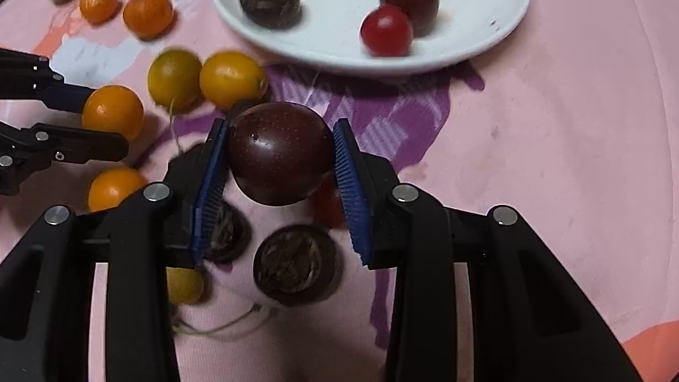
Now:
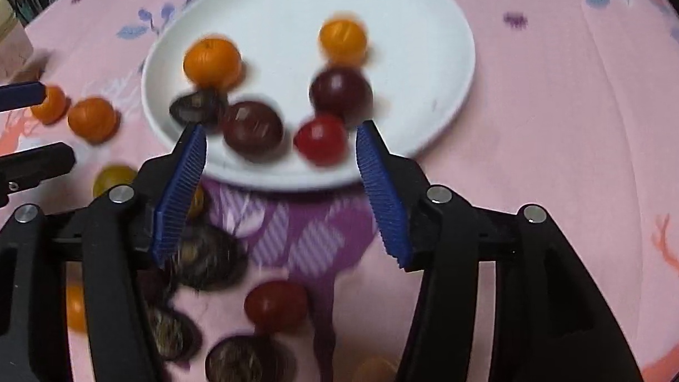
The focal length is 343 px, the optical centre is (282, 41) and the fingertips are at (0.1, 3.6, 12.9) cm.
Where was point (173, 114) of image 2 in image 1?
[242, 2]
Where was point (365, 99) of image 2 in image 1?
[433, 3]
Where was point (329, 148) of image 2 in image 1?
[397, 40]
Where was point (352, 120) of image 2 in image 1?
[418, 18]
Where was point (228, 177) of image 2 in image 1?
[298, 54]
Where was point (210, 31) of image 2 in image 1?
out of view
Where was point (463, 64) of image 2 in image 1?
out of view
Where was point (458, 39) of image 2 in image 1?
out of view
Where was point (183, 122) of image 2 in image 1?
[252, 10]
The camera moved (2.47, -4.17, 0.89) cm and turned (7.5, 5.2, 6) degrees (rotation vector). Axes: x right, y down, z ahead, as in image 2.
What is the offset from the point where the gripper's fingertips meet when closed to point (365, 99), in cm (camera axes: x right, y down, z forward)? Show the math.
Same point in image 1: (433, 3)
Lens distortion: too large to triangulate
Estimated depth ≈ 19.8 cm
Right of the camera = (x − centre x) × depth ÷ focal length = (365 − 282) × 19.8 ÷ 343 = 4.8 cm
Down from the camera = (y − centre y) × depth ÷ focal length = (99 − 41) × 19.8 ÷ 343 = 3.3 cm
From the fingertips = (right, down, depth) − fingertips = (4.8, 3.3, 19.8) − (0.1, 3.6, 12.9) = (4.7, -0.3, 6.9) cm
If I closed now, would that point be between the fingertips? no
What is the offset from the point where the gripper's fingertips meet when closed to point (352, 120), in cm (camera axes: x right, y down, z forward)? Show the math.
Same point in image 1: (418, 18)
Lens distortion: too large to triangulate
Estimated depth ≈ 19.9 cm
Right of the camera ≈ 4.2 cm
Down from the camera ≈ 4.7 cm
From the fingertips = (right, down, depth) − fingertips = (4.2, 4.7, 19.9) − (0.1, 3.6, 12.9) = (4.1, 1.1, 7.0) cm
If I closed now, would that point be between the fingertips? no
